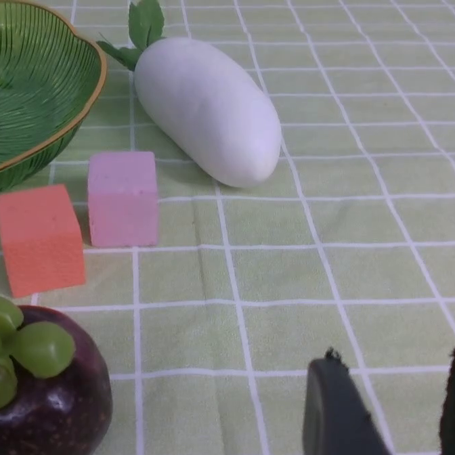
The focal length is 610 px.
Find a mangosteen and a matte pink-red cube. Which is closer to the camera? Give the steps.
Mangosteen: pixel (16, 405), depth ≈ 19.0 cm
Matte pink-red cube: pixel (121, 175), depth ≈ 29.9 cm
Depths: 19.0 < 29.9
Closer: mangosteen
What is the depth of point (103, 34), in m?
0.493
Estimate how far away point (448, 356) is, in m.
0.268
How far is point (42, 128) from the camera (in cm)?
38.3
